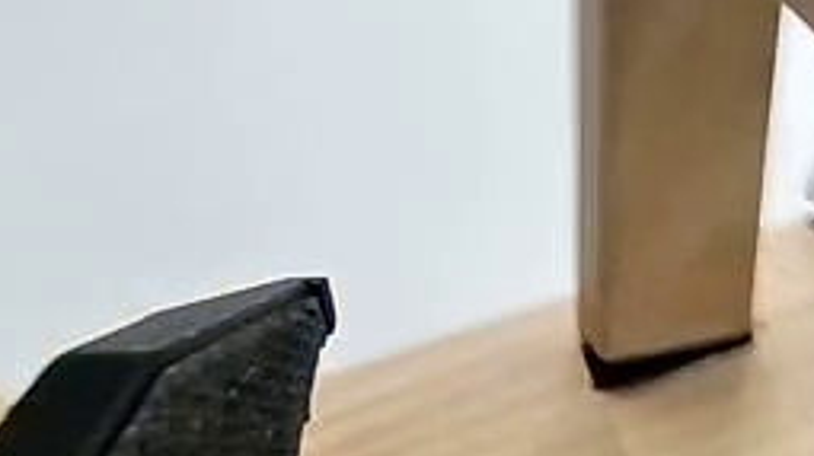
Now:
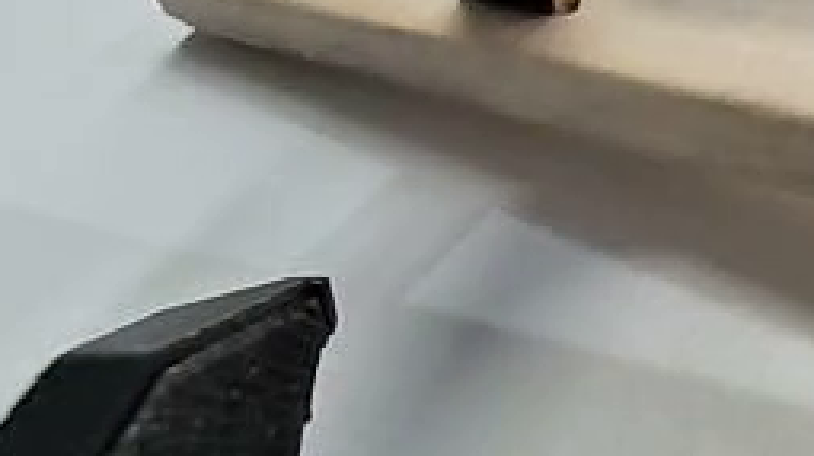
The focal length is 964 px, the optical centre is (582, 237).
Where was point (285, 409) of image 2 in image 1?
on the gripper
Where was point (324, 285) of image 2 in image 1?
on the gripper
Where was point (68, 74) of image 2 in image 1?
out of view
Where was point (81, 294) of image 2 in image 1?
out of view
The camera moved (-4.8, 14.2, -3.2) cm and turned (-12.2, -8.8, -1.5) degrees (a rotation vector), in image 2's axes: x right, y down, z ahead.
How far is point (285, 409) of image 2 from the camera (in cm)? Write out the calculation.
Match in image 1: it moves with the camera, so can't triangulate
Depth: about 9.1 cm
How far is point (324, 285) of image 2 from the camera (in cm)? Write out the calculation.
Match in image 1: it moves with the camera, so can't triangulate
Depth: about 10.2 cm
